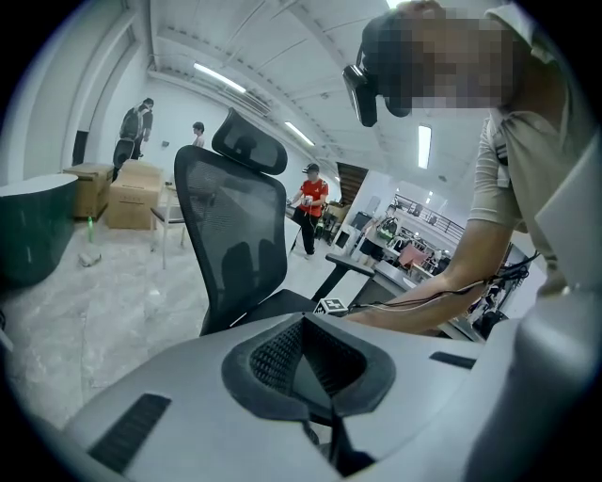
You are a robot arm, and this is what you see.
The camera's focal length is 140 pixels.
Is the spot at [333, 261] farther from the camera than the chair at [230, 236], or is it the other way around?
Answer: The spot at [333, 261].
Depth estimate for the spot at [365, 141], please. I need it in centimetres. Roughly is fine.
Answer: 291cm.
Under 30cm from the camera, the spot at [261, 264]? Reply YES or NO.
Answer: NO.
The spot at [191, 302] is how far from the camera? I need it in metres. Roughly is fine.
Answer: 0.90m.
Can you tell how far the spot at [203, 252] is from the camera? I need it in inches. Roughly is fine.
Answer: 13in.
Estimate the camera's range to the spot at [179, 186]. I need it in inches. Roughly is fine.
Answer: 10in.
